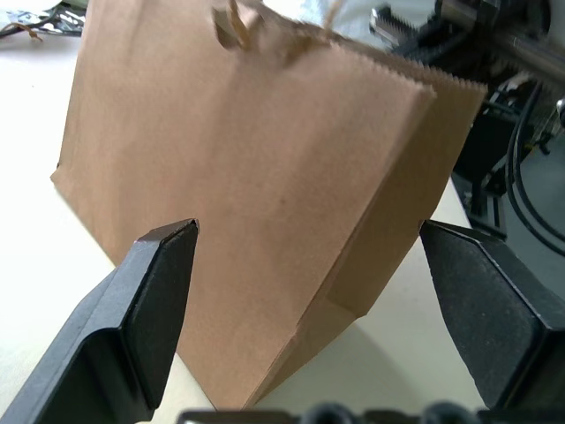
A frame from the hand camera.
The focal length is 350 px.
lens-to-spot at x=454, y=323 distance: 0.09 meters.
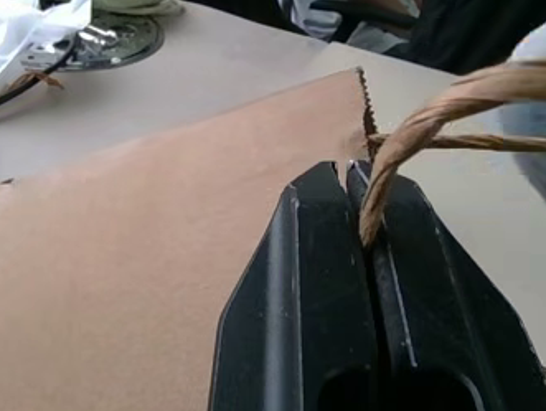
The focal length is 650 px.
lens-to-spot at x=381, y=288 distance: 0.07 meters.
